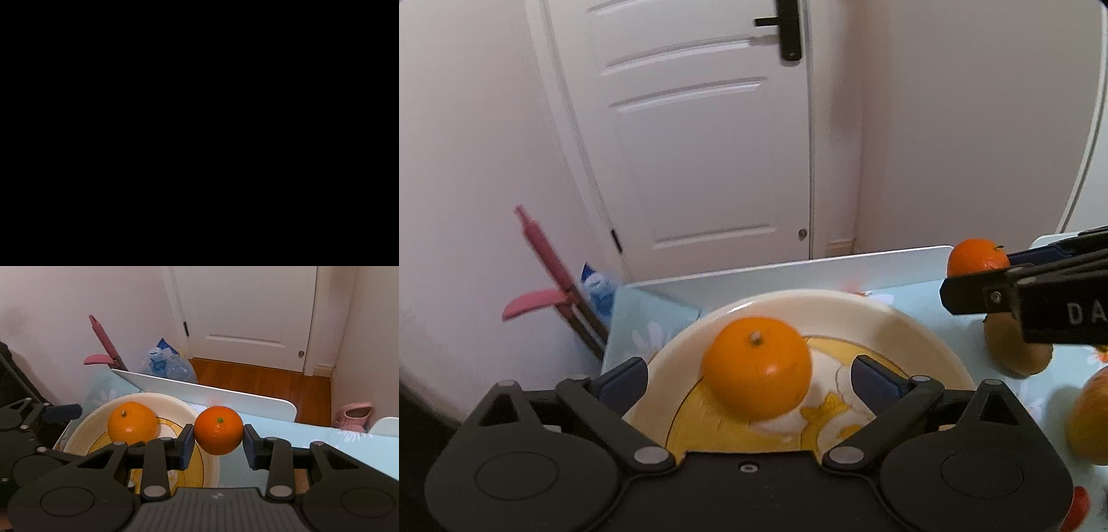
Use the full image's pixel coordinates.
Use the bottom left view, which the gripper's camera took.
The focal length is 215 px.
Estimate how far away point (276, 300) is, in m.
1.01
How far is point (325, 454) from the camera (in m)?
0.08
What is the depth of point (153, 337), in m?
1.15
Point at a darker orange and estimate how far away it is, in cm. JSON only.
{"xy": [219, 430], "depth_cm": 12.6}
